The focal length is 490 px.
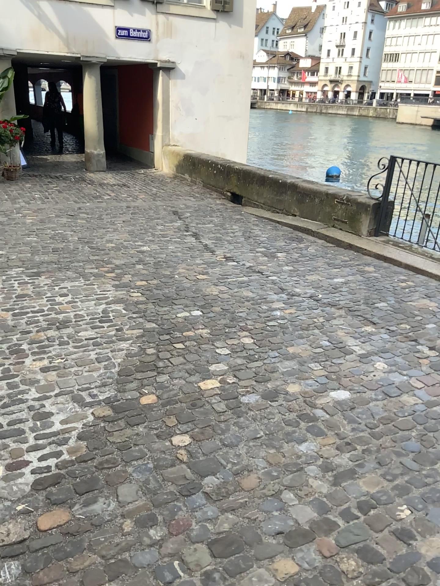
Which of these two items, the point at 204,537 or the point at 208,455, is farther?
the point at 208,455

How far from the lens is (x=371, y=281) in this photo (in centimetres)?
489

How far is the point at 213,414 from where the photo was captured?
2541 millimetres

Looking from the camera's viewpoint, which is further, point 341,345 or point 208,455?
point 341,345

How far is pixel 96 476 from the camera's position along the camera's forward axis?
6.78ft

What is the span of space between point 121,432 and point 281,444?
777 millimetres

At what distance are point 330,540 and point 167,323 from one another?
206 cm

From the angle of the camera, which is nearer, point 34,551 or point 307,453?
point 34,551

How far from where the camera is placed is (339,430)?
2.49 metres

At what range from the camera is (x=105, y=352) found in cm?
310

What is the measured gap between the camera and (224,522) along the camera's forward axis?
1.89m

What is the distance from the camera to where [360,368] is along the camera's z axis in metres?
3.15

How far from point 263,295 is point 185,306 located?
0.77 meters

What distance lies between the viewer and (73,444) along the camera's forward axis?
225cm

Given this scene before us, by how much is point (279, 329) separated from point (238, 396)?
1027mm

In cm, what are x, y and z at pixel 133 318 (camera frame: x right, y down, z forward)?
(-64, 24, 363)

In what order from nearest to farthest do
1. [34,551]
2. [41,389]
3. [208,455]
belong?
1. [34,551]
2. [208,455]
3. [41,389]

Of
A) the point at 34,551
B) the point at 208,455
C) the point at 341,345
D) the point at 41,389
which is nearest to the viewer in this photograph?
the point at 34,551

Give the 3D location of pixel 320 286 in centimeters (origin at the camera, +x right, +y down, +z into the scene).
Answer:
(97, 0, 466)

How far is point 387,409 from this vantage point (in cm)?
271

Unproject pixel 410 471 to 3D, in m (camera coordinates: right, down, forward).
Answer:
(0.87, 0.85, 2.22)

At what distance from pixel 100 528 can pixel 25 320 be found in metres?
1.98

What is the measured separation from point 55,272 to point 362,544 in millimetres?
3452
